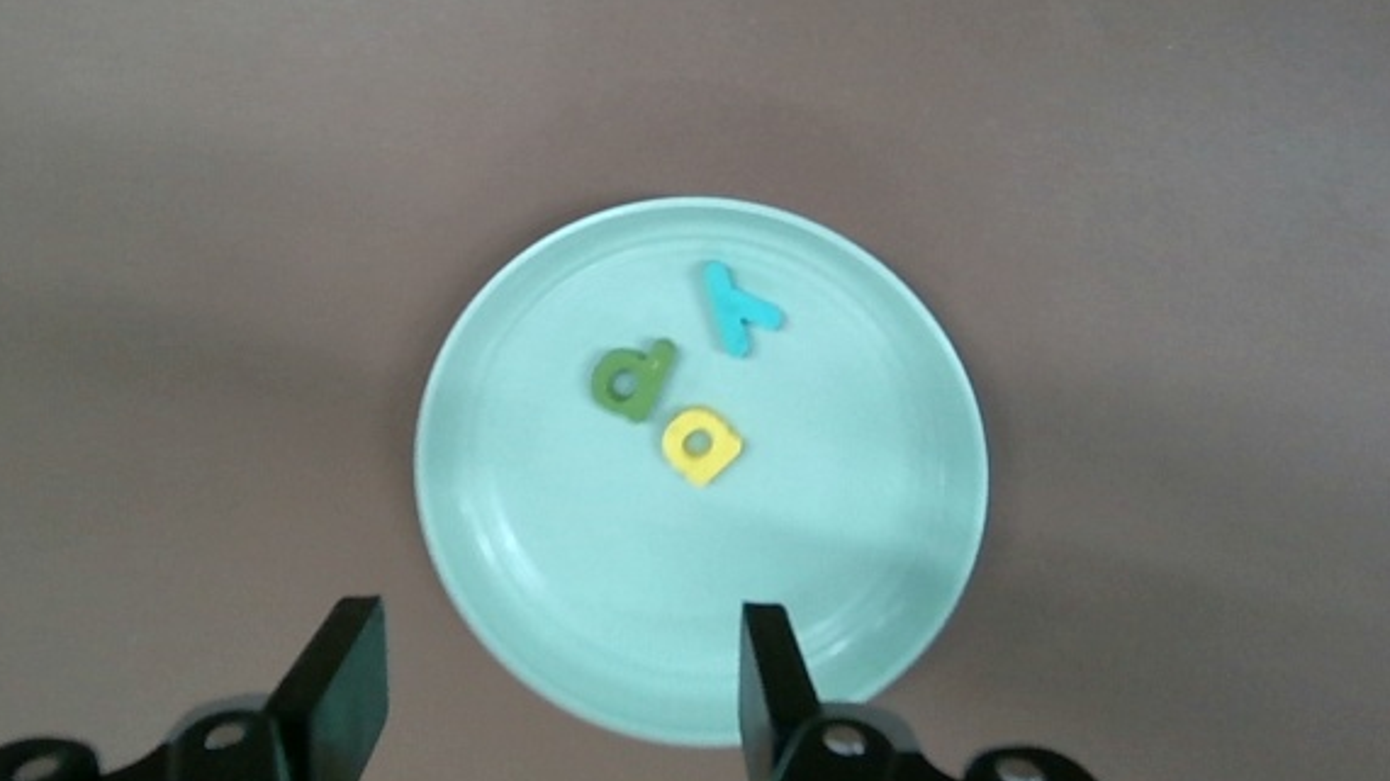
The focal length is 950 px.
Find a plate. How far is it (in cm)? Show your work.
Location: (600, 546)
Opposite edges: (431, 556), (967, 378)
Span in pixels = √((967 - 431)² + (556 - 378)²) = 565 px
Actual span ≈ 20.4 cm
Distance = focal length · actual span / span in pixels = 950 · 20.4 / 565 = 34.3 cm
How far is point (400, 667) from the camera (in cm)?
38.3
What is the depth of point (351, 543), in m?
0.377
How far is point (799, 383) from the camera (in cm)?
34.1
